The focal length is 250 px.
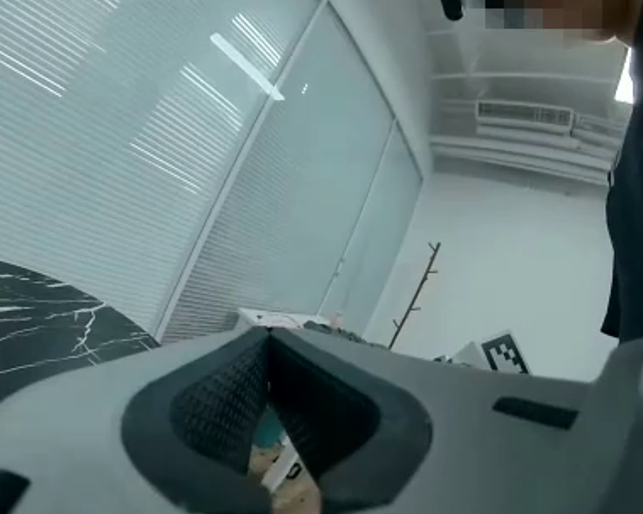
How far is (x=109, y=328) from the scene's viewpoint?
546 mm

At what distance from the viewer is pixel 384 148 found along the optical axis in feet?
5.893

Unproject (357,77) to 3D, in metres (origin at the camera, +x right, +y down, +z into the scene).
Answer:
(0.259, -1.058, 1.318)

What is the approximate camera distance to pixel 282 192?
1.166 m

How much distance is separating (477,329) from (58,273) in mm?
2854

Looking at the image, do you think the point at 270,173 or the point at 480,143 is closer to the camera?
the point at 270,173

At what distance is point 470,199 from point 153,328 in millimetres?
2858

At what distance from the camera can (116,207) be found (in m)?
0.634

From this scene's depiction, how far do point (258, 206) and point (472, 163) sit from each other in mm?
2557

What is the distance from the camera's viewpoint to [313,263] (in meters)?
1.554

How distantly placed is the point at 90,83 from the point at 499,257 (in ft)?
9.994

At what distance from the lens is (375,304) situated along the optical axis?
258.7 centimetres

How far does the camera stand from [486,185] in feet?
8.141

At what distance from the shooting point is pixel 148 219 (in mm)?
734

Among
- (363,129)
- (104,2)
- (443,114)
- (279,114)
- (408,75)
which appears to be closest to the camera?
(104,2)

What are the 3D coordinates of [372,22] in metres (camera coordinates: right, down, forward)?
(0.408, -1.455, 1.240)

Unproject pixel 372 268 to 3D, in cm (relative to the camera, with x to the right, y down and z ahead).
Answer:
(43.2, 10.5, 224.3)

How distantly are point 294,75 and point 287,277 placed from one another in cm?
103.3

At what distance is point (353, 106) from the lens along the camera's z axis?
1.375m

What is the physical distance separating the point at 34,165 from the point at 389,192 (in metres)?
2.148

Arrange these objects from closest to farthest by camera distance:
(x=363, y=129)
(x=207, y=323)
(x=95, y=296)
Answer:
(x=95, y=296) → (x=207, y=323) → (x=363, y=129)

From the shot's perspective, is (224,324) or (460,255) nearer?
(224,324)

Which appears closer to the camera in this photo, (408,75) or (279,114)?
(279,114)
